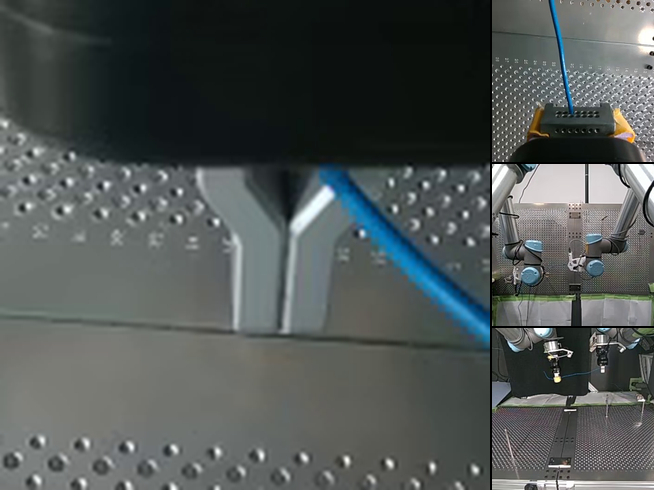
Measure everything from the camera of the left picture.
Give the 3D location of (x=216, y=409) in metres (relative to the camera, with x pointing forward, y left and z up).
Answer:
(0.526, 0.013, -0.077)

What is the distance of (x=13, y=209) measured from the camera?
0.587 meters

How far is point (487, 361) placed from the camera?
56.6cm

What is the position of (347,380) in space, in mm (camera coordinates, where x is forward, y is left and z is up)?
(548, -49, -66)

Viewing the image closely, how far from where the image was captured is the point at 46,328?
1.778ft

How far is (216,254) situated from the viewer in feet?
1.926

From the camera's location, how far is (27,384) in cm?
52.1

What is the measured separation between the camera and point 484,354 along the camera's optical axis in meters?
0.570

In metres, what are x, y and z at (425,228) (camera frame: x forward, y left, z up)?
(0.619, -0.098, 0.009)

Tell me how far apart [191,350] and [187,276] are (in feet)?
0.150

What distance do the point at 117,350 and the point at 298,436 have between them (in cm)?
9.6

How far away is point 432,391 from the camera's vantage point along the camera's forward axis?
55.1 centimetres

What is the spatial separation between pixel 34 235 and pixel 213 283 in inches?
3.76

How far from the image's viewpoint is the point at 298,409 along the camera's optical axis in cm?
53.2

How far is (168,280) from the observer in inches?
22.50
